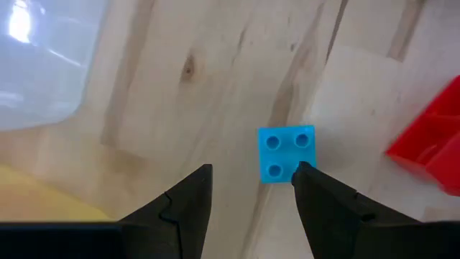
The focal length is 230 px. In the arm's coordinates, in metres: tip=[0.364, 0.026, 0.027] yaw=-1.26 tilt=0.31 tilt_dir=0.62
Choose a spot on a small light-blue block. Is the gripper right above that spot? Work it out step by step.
Small light-blue block: pixel (286, 142)
Where the gripper would land: (254, 156)
Offset right in the image ~ 0.018 m
Offset up in the image ~ 0.011 m
Image right, in the arm's axes = (cos(yaw), sin(yaw)) = (cos(-1.26), sin(-1.26)) = (0.306, -0.952)
Image up, in the arm's axes = (-sin(yaw), cos(yaw)) = (0.952, 0.306)
Move = offset right * image right + offset up * image up = 0.018 * (0.306, -0.952) + 0.011 * (0.952, 0.306) = (0.016, -0.014) m
New position = tip + move = (0.364, 0.026) + (0.016, -0.014) = (0.380, 0.012) m
Distance to move = sqrt(0.016**2 + (-0.014)**2) = 0.021 m
Lined up (within 0.02 m)? 0.021 >= 0.02, so no
